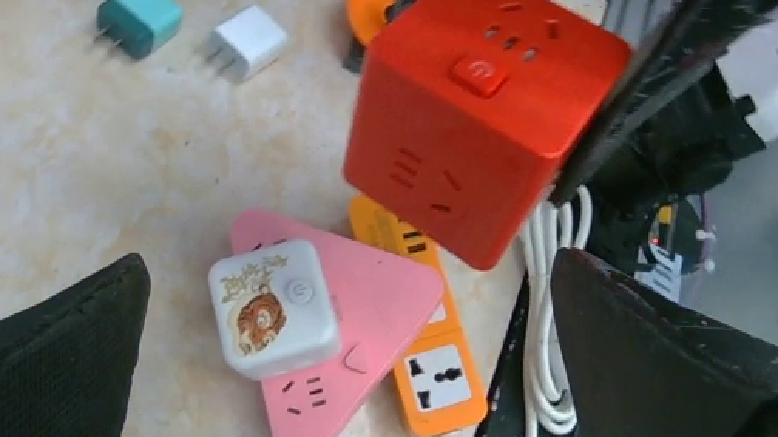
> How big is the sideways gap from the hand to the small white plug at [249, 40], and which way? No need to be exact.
3 inches to the left
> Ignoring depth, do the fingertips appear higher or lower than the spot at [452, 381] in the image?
Higher
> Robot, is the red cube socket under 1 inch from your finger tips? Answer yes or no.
No
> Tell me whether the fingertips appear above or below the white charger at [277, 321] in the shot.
Above
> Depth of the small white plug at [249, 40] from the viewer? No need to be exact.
Around 19 inches
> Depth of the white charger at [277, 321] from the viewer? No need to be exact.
Around 13 inches
